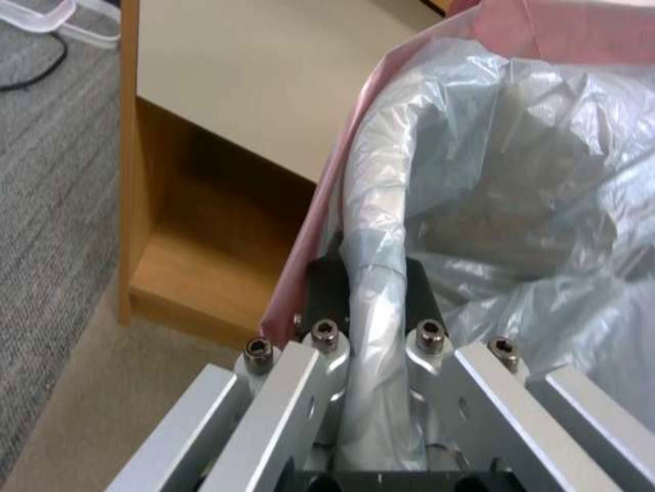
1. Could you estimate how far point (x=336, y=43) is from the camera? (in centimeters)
25.7 centimeters
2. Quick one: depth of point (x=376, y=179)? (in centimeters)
10.7 centimeters
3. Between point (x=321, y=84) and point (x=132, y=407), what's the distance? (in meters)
0.368 meters
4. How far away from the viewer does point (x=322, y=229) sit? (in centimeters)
12.8 centimeters
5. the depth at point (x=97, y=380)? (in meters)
0.406 meters
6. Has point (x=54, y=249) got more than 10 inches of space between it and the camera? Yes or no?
Yes
